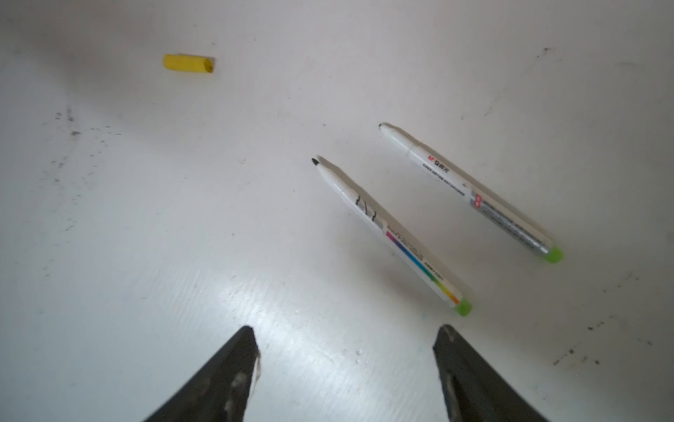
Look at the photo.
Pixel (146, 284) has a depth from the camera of 19 centimetres.
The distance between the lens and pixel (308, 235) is 17 centimetres.
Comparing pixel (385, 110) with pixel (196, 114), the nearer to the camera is pixel (385, 110).
